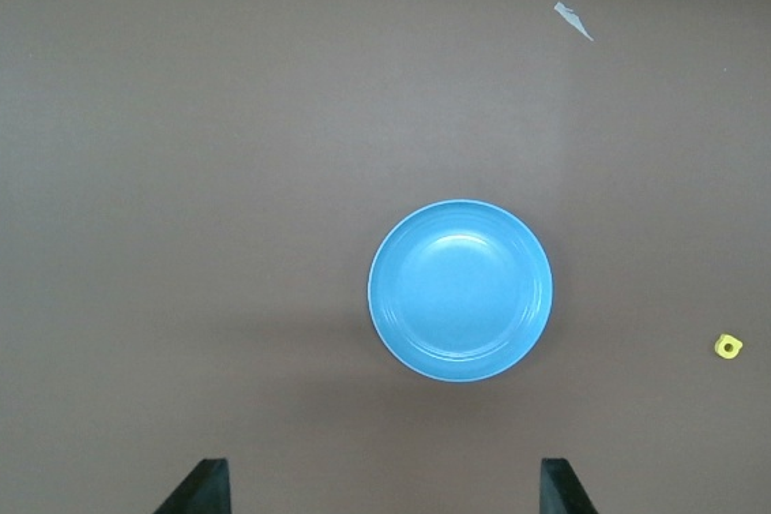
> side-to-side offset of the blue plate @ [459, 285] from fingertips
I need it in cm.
It comes to 5.3 centimetres right.
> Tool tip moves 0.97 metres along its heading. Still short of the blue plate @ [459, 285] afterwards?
No.
